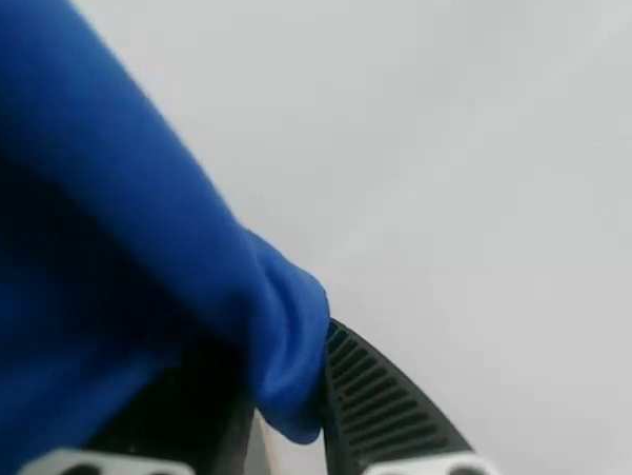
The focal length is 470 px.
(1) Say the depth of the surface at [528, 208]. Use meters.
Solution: about 0.589 m
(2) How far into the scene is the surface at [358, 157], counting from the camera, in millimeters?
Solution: about 637 mm
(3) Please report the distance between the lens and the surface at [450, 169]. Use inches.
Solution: about 25.4 in
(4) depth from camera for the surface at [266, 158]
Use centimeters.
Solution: about 61.6 cm
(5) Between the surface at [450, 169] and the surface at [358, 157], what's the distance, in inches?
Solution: about 5.1 in
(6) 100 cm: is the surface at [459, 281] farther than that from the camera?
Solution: no
